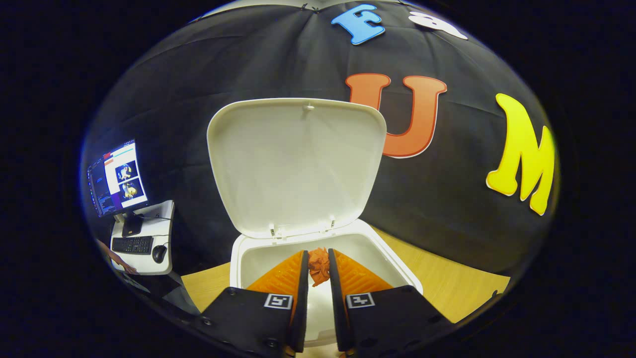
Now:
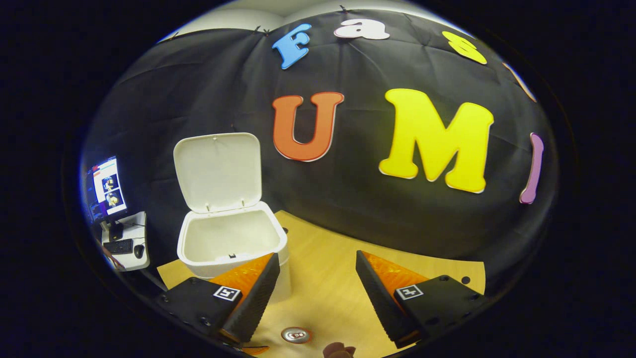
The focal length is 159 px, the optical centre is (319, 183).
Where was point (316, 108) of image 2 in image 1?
[411, 93]
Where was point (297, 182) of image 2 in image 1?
[382, 183]
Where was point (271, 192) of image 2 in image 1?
hidden
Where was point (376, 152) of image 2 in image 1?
[482, 160]
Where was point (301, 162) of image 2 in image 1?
[388, 158]
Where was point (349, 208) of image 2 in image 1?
[440, 220]
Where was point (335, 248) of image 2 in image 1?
[411, 264]
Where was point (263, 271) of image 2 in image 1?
on the gripper
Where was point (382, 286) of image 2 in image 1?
on the gripper
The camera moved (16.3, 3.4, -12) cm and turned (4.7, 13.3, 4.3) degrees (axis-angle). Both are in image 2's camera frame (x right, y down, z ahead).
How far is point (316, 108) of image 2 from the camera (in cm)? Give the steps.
Same point in image 1: (411, 93)
Lens distortion: too large to triangulate
Depth by eye: about 49.8 cm
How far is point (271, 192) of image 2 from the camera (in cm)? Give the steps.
Same point in image 1: hidden, so can't triangulate
Depth by eye: about 69.9 cm
